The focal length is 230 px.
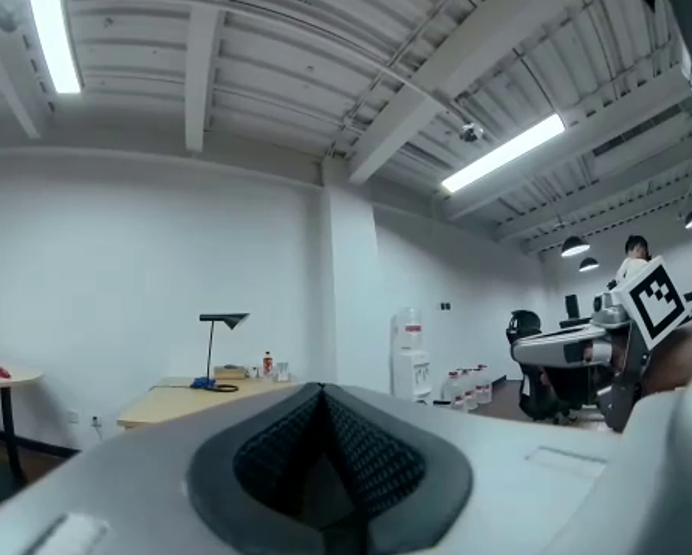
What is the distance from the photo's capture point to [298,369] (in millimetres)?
2009

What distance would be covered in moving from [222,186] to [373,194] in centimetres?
180.1

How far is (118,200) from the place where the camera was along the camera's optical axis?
140.2 centimetres

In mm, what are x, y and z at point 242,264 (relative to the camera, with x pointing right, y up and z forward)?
(-923, 114, 1934)

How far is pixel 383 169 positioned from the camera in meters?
2.840

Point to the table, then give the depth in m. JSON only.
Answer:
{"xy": [202, 402], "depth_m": 0.957}

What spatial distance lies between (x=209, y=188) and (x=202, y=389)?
5.741 ft

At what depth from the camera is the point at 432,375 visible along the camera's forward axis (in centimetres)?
284.0

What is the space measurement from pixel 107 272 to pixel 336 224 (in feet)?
6.912

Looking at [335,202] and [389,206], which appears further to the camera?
[389,206]

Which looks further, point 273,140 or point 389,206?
point 389,206

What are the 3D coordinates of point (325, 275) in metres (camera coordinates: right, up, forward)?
(-0.195, 0.022, 2.250)

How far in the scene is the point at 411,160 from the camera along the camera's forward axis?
267.2cm

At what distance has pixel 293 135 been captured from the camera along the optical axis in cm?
216.1

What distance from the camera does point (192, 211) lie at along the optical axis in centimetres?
176.3

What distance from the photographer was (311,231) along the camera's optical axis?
238.2cm

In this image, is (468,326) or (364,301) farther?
(468,326)

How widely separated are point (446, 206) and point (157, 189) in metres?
3.963
